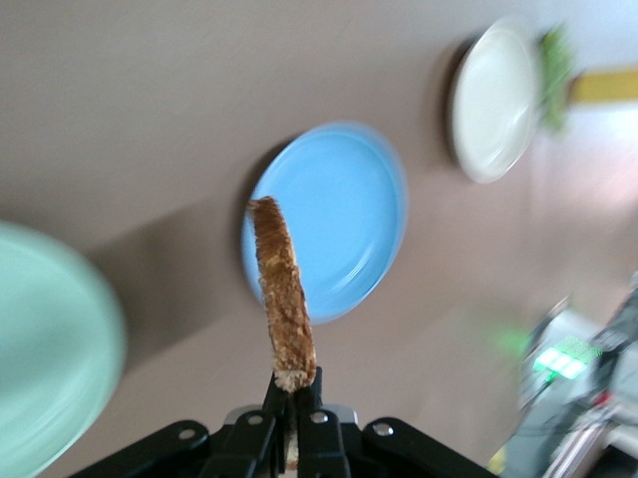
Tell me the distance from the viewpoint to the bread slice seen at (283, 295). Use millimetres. Approximately 142 mm
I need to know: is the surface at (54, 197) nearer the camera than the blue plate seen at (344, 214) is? Yes
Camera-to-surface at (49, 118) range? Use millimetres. Approximately 257 mm
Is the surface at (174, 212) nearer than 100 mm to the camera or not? No
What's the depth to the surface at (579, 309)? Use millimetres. Approximately 1018 mm
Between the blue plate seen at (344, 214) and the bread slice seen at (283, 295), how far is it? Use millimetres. Approximately 289 mm
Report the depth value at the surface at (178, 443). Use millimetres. Approximately 104 mm
